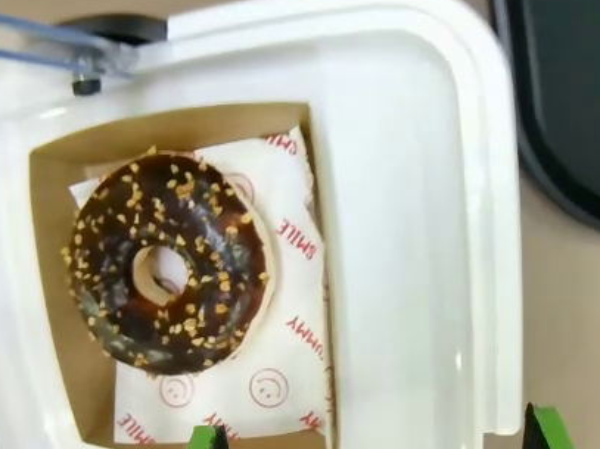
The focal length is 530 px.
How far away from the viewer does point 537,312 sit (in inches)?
8.27

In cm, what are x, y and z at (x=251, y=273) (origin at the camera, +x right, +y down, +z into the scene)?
(-1.8, 1.8, 19.9)

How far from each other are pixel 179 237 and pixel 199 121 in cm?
4.7

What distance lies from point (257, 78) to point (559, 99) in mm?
123

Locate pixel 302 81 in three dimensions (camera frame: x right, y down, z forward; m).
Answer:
(0.001, -0.058, 0.212)

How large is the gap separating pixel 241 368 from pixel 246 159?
93 mm

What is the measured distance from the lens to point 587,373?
207 mm

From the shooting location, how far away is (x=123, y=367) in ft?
0.789

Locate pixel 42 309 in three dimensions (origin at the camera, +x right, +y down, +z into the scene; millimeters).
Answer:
(-141, 43, 265)

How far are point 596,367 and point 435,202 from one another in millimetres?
106

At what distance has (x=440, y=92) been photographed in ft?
0.650

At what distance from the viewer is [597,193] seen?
195mm

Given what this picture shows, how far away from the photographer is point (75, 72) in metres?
0.187

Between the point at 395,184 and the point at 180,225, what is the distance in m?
0.085

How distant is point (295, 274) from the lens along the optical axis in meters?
0.225

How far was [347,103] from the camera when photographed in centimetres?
20.9

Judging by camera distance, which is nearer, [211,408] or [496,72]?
[496,72]

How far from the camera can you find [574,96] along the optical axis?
193mm

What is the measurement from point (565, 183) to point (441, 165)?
51 mm
